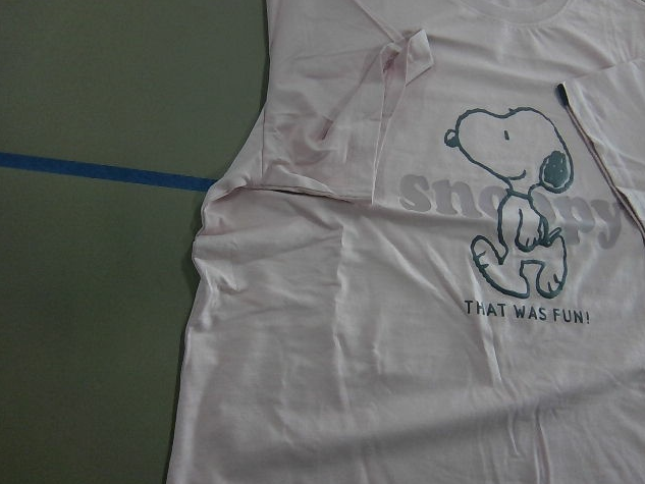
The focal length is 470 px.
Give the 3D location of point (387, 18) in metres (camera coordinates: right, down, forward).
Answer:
(0.056, -0.191, 0.407)

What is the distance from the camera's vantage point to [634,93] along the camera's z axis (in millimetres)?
452

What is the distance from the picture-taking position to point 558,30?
1.489ft

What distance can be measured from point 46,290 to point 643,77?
0.55 meters

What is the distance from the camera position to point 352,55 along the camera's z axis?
0.39 m

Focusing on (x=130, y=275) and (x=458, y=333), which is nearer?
(x=130, y=275)

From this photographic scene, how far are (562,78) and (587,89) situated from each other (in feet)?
0.08

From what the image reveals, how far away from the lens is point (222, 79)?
35.7 centimetres

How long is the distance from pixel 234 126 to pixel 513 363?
0.27m

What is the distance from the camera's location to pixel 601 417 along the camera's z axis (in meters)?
0.35

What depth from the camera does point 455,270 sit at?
0.36 m

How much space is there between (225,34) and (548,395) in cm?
36.7

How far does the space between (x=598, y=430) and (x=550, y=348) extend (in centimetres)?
6.8

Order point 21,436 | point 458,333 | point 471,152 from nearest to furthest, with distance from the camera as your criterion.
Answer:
point 21,436
point 458,333
point 471,152

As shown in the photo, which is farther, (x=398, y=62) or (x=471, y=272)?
(x=398, y=62)

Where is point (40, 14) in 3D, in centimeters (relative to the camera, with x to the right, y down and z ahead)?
(-20.1, -16.2, 33.7)

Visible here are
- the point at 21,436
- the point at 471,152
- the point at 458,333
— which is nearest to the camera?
the point at 21,436

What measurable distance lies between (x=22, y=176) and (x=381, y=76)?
27.1cm

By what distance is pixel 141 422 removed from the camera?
0.28 metres

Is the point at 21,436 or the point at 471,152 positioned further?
the point at 471,152

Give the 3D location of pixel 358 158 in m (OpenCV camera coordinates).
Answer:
(0.027, -0.063, 0.358)

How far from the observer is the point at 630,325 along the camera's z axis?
0.38 metres

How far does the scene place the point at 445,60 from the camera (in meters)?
0.41
